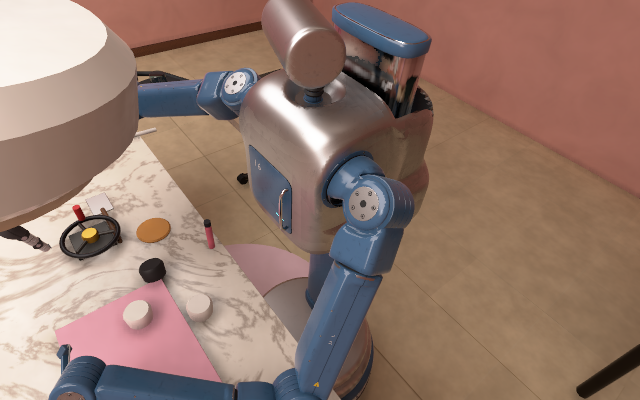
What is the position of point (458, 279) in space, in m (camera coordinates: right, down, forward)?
(0.806, 0.463, 2.258)

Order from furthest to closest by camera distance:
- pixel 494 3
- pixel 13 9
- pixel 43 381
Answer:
pixel 494 3, pixel 43 381, pixel 13 9

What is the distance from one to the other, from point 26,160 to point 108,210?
1051 millimetres

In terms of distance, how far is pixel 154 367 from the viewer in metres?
1.021

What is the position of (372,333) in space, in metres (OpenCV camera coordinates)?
(0.269, 0.683, 1.984)

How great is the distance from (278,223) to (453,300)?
1.515 m

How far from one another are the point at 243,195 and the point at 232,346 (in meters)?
1.612

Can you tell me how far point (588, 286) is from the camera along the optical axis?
7.506ft

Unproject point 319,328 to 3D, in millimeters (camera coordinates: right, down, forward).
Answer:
(-1, 259, 781)

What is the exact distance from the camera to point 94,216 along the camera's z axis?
134.8cm

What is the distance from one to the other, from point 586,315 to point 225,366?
2.057m

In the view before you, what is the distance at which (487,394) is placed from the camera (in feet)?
5.937

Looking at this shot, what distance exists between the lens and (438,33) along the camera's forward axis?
3645 mm

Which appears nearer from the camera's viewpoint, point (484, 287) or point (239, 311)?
point (239, 311)

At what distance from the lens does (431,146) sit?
10.405 ft

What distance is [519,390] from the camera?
1.833 metres

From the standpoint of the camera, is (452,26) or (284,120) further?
(452,26)

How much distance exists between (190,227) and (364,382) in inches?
38.89

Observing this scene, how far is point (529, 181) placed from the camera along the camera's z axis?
294.1 centimetres

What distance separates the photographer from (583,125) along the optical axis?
2986 millimetres

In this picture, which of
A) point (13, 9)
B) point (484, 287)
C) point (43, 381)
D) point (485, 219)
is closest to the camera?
point (13, 9)

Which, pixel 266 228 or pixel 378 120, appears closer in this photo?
pixel 378 120

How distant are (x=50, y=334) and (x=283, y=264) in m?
1.283
